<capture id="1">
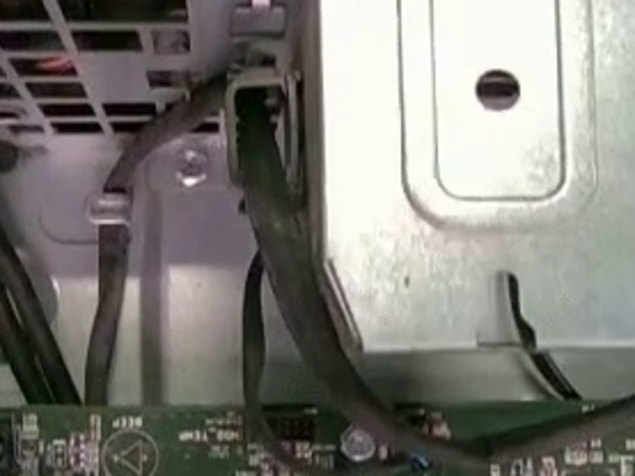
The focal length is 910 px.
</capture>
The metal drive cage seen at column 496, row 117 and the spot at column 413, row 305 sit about 0.028 meters from each other.
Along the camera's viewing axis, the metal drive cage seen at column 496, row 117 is 0.128 meters out.
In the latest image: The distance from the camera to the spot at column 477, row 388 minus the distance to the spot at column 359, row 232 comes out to 0.094 meters.
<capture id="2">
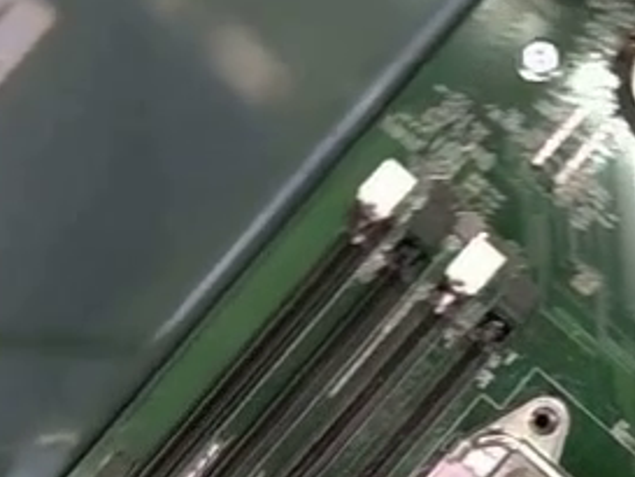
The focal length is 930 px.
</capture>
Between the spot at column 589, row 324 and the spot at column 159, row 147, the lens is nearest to the spot at column 159, row 147.
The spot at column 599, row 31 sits 0.181 meters from the camera.
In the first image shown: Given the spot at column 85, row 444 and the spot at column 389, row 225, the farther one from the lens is the spot at column 85, row 444.
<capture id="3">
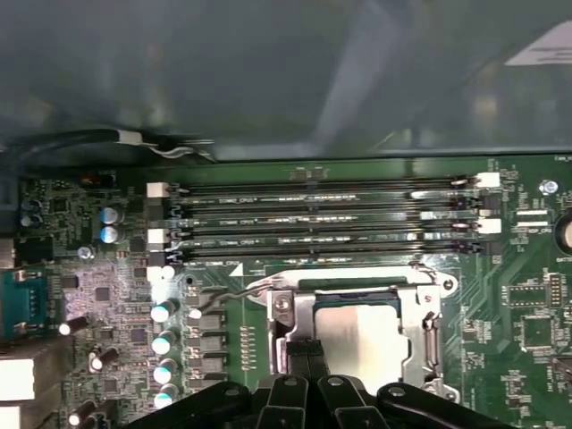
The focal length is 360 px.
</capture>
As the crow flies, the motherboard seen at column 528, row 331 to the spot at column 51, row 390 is 0.231 meters.
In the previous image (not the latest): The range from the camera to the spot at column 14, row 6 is 0.079 meters.
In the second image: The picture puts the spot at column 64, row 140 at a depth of 0.100 meters.
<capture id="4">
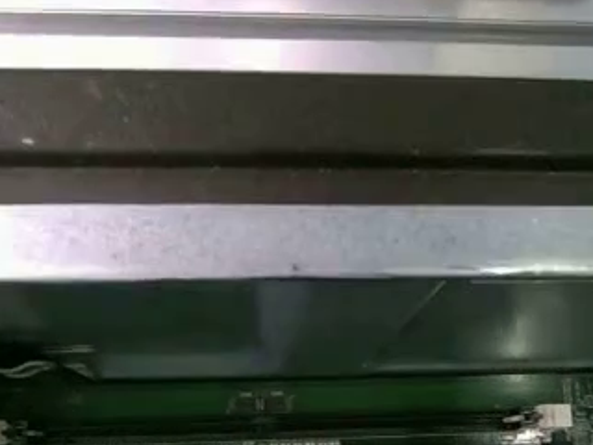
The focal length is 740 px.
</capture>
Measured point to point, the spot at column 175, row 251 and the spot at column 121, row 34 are 0.215 meters apart.
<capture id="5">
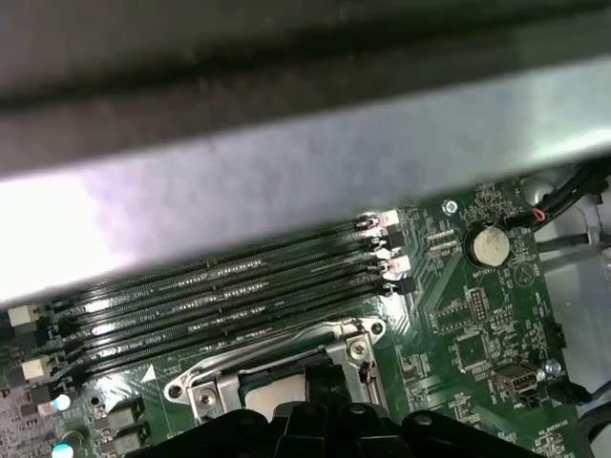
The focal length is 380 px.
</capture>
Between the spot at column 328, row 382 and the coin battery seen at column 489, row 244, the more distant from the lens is the coin battery seen at column 489, row 244.
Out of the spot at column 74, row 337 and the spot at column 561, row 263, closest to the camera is the spot at column 74, row 337.
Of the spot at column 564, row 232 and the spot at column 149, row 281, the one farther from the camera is the spot at column 564, row 232.
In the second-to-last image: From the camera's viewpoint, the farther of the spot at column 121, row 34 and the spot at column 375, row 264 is the spot at column 121, row 34.
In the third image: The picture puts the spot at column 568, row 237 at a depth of 0.169 meters.
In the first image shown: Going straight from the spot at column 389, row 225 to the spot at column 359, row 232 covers 0.004 meters.
